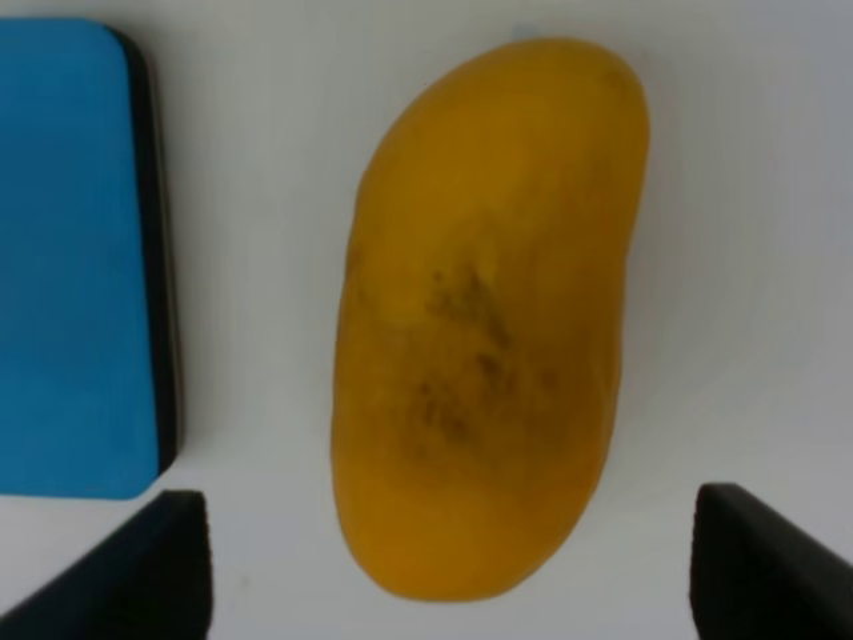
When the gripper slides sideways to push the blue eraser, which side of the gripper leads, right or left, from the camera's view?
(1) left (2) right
(1)
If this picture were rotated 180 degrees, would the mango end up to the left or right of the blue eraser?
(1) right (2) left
(2)
